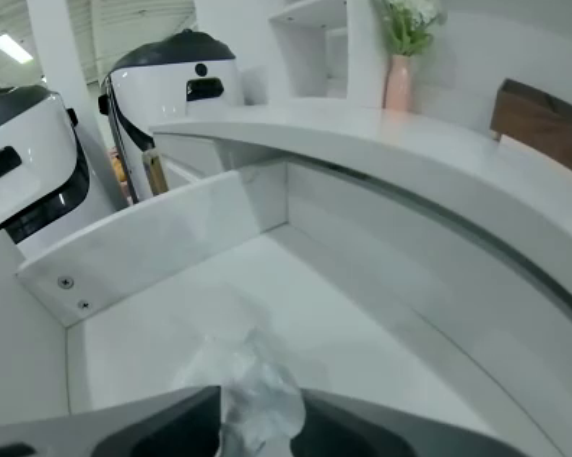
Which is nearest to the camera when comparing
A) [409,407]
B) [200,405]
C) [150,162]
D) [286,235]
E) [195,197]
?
[200,405]

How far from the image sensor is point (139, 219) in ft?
0.55

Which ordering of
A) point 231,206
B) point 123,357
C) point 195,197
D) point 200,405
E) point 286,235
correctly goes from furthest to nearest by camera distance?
point 286,235
point 231,206
point 195,197
point 123,357
point 200,405

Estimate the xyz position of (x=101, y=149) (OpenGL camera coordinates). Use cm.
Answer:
(-109.4, 55.5, -108.4)

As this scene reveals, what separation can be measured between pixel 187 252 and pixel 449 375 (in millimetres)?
253

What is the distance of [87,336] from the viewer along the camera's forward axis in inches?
5.31

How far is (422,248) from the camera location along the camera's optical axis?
5.96 inches

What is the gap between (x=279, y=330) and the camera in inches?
6.02

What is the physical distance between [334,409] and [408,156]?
0.10 m

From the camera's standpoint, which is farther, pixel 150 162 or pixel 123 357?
pixel 150 162

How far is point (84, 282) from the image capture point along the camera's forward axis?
0.474 feet

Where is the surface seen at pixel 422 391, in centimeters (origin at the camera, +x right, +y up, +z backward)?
(9.7, -10.2, -11.0)

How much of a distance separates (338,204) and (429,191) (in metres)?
0.13

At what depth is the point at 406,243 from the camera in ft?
0.53

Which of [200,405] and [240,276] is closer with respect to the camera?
[200,405]

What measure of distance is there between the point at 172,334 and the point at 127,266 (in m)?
0.08

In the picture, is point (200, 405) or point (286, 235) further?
point (286, 235)

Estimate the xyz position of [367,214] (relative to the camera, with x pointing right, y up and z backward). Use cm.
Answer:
(6.9, 1.3, -18.6)

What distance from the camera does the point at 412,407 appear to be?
0.10 meters

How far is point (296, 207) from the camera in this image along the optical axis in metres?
0.26

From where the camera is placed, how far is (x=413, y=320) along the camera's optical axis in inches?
6.29

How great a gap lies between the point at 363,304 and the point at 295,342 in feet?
0.23

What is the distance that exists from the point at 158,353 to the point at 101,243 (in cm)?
10.7
